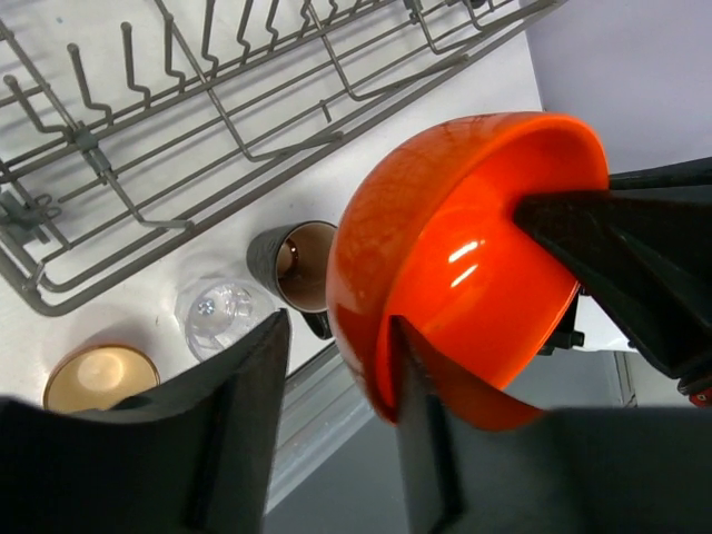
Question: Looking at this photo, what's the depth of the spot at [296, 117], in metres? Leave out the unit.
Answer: 0.383

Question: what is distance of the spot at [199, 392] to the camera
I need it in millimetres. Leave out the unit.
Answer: 81

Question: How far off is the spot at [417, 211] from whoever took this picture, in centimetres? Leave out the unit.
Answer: 10.2

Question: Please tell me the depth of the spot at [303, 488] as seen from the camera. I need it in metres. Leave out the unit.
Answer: 0.428

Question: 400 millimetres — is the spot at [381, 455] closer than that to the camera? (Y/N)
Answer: N

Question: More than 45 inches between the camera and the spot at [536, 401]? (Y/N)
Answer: N

